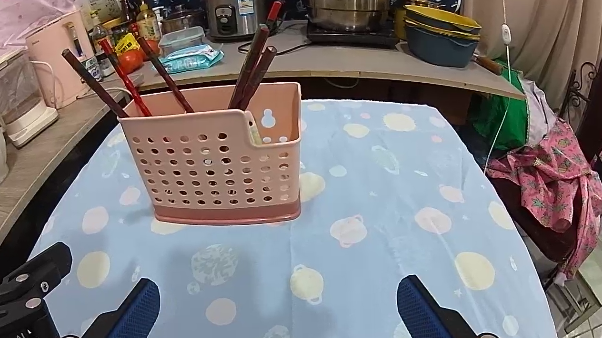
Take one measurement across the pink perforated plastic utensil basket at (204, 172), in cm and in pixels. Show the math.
Real span ~ 15.9 cm
Opposite edges: (208, 86), (216, 224)
Span in the image = sqrt((216 - 208)**2 + (224 - 86)**2) = 138 px
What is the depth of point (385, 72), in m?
0.630
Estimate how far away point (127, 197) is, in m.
0.384
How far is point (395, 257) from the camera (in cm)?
29.5
